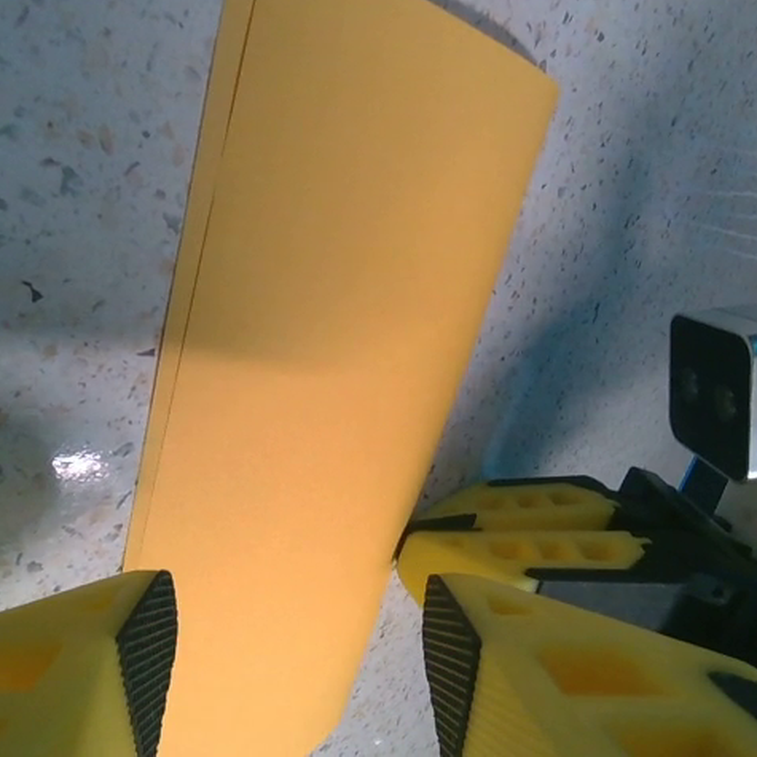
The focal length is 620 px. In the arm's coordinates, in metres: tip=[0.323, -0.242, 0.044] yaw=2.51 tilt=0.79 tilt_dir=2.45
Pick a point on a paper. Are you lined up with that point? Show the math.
Paper: pixel (373, 134)
Spot straight below the gripper: (170, 495)
Error right in the image ≈ 0.051 m
Error up in the image ≈ 0.057 m
Image right, in the arm's axes = (cos(yaw), sin(yaw)) = (cos(2.51), sin(2.51)) = (-0.807, 0.590)
Image up, in the arm's axes = (-sin(yaw), cos(yaw)) = (-0.590, -0.807)
Move = error right · image right + error up · image up = 0.051 · (-0.807, 0.590) + 0.057 · (-0.590, -0.807) = (-0.075, -0.016) m
New position = tip + move = (0.323, -0.242) + (-0.075, -0.016) = (0.248, -0.258) m
Distance to move = √((-0.075)² + (-0.016)²) = 0.077 m
Lined up (within 0.02 m)? 0.077 ≥ 0.02, so no
